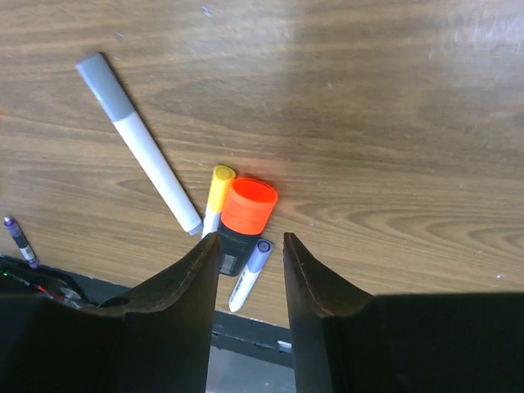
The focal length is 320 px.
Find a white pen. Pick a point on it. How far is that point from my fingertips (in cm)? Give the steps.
Where the fingertips would meet: pixel (251, 240), depth ≈ 14.9 cm
White pen: pixel (93, 69), depth ≈ 14.6 cm
Ahead = object depth − fingertip depth = 14.6 − 14.9 = -0.3 cm
Right of the fingertips ≈ -7.2 cm
Down from the fingertips ≈ -7.9 cm
Total distance = √(ahead² + right² + down²) = √((-0.3)² + (-7.2)² + (-7.9)²) = 10.7 cm
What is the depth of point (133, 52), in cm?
14.3
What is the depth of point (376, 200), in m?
0.165
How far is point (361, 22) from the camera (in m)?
0.108
